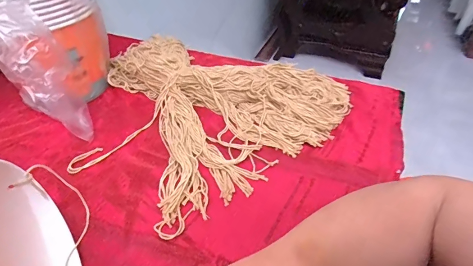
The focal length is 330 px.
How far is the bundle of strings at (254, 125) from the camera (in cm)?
47.8
